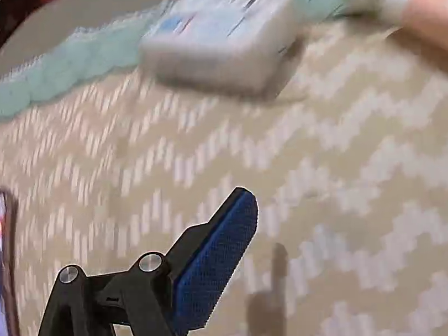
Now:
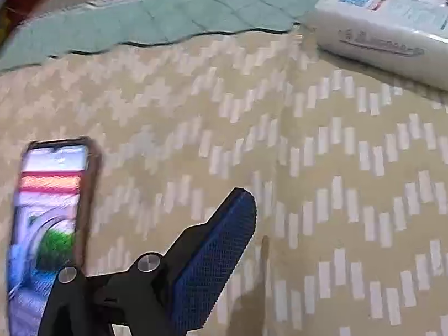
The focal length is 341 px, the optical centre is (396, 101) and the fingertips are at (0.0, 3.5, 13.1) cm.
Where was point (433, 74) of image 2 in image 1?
[238, 79]
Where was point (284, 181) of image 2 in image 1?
[115, 200]
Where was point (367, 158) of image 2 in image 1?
[180, 170]
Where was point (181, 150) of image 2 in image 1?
[58, 185]
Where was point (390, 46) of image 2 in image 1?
[194, 62]
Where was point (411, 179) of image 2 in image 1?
[215, 185]
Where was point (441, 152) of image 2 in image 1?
[244, 155]
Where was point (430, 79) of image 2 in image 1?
[238, 85]
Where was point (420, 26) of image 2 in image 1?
[213, 36]
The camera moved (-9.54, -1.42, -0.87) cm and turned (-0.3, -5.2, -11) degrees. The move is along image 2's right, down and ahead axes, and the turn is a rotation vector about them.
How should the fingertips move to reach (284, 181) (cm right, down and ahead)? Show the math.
Same point in image 1: (115, 200)
Lens distortion: too large to triangulate
Depth ≈ 16.5 cm
Right of the camera ≈ -5.7 cm
Down from the camera ≈ 4.1 cm
From the fingertips = (right, down, depth) − fingertips = (-5.7, 4.1, 16.5) − (0.0, 3.5, 13.1) = (-5.7, 0.6, 3.4) cm
Is that point where the fingertips would close? no
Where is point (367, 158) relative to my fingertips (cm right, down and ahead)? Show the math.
Same point in image 1: (180, 170)
Lens distortion: too large to triangulate
Depth ≈ 17.8 cm
Right of the camera = (x − centre x) × depth / focal length = (367 − 396) × 17.8 / 341 = -1.5 cm
Down from the camera = (y − centre y) × depth / focal length = (158 − 101) × 17.8 / 341 = 3.0 cm
From the fingertips = (right, down, depth) − fingertips = (-1.5, 3.0, 17.8) − (0.0, 3.5, 13.1) = (-1.5, -0.5, 4.7) cm
Is that point where the fingertips would close? no
